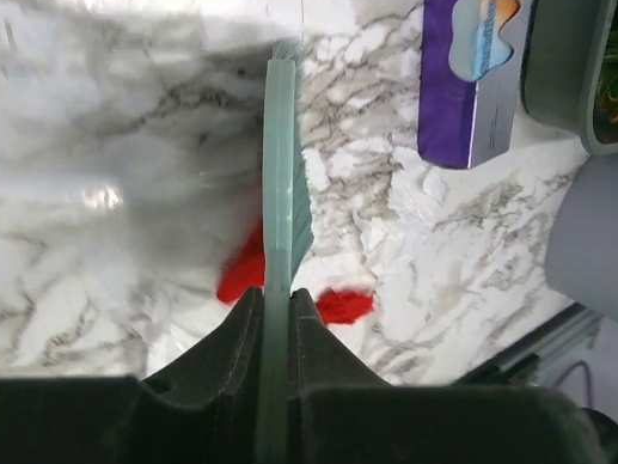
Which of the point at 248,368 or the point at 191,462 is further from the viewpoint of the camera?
the point at 248,368

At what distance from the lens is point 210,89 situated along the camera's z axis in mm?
216

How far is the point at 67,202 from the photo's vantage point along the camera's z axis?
192mm

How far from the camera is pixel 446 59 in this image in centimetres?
28.5

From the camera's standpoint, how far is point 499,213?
43.4 cm

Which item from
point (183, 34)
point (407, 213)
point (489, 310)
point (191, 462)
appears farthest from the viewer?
point (489, 310)

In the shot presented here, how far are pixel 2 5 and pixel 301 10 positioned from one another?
0.130 m

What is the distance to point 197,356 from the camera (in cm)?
8.7

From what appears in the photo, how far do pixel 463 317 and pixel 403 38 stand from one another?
0.285 meters

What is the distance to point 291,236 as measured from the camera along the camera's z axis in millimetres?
152

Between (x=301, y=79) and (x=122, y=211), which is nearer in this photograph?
(x=122, y=211)

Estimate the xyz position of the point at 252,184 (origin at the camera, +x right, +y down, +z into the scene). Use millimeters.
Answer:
(-30, -25, 249)

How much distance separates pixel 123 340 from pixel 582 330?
0.737 m

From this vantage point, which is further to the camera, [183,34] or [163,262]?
[163,262]

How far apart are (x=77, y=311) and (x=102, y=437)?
202 millimetres

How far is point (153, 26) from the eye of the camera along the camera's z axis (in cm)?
19.0

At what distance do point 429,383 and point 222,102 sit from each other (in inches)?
14.19

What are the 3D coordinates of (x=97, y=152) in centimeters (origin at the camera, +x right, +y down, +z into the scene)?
(-8.8, -3.3, 19.2)

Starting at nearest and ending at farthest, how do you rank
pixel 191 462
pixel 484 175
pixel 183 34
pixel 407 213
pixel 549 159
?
pixel 191 462 → pixel 183 34 → pixel 407 213 → pixel 484 175 → pixel 549 159

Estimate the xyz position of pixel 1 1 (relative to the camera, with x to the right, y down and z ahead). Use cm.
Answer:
(-10.5, -7.8, 15.6)

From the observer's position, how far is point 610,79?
36.9cm

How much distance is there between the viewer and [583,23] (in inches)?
12.51
